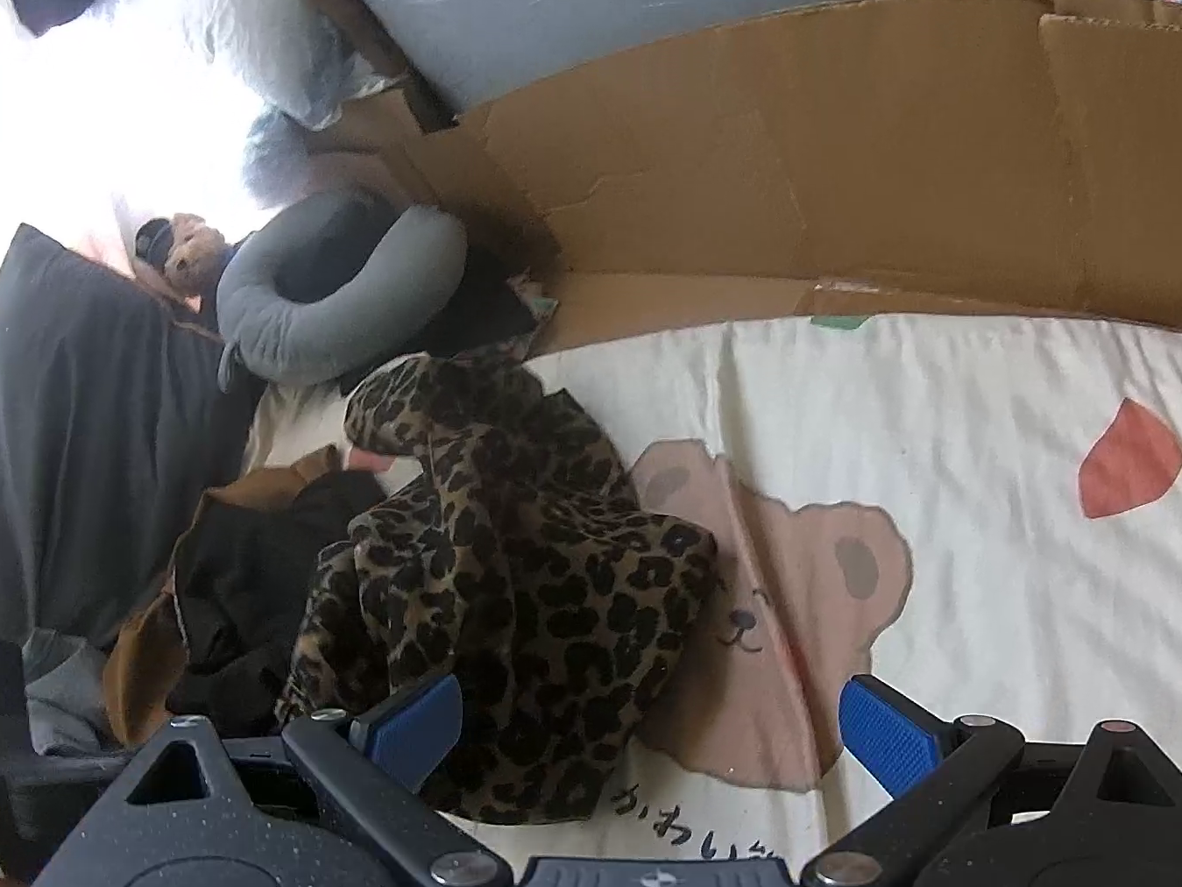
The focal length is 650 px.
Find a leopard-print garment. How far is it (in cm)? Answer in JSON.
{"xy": [528, 581], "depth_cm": 32.6}
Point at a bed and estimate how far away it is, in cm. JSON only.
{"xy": [1019, 599], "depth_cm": 28.4}
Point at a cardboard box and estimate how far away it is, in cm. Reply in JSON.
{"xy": [888, 169], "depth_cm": 35.9}
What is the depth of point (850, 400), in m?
0.392
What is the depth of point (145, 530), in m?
0.556
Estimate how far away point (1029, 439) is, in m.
0.322
